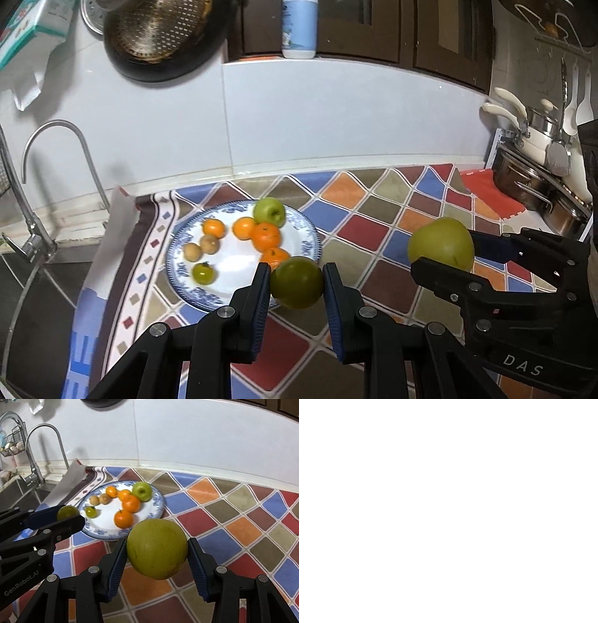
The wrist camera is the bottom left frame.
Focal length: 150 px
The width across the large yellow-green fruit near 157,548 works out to 4.7 cm.
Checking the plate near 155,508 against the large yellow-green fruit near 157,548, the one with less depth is the large yellow-green fruit.
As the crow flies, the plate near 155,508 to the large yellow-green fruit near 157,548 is 23.5 cm.
